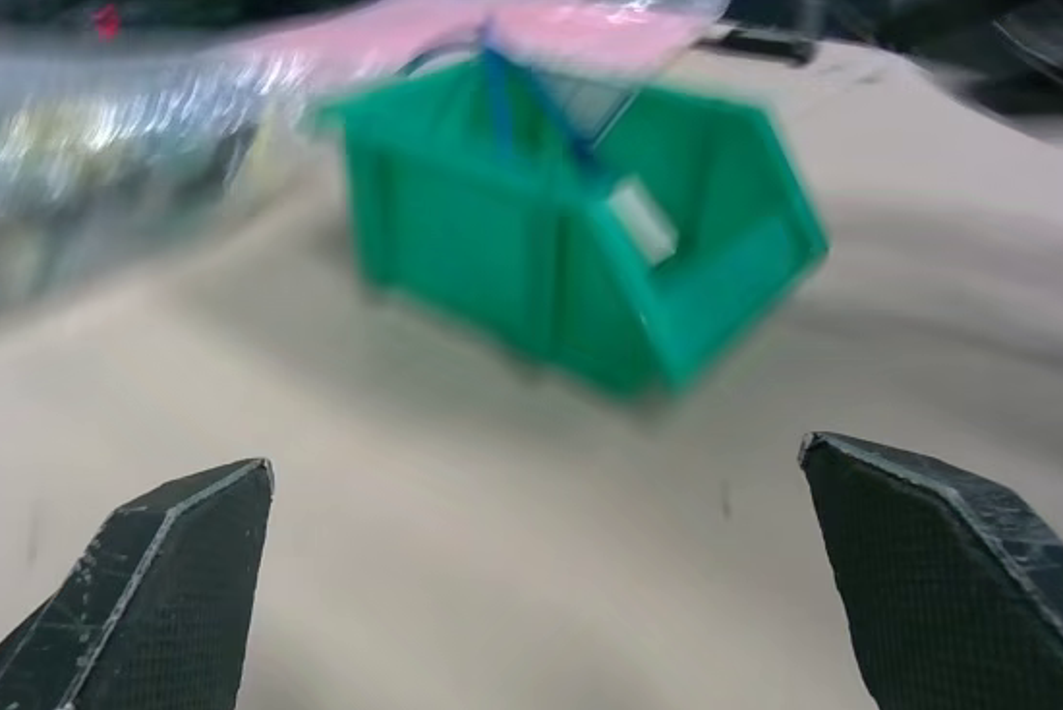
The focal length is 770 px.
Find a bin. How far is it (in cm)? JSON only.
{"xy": [596, 322], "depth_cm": 25.5}
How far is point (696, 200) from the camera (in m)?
0.317
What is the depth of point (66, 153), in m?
0.311
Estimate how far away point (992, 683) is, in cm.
6.5
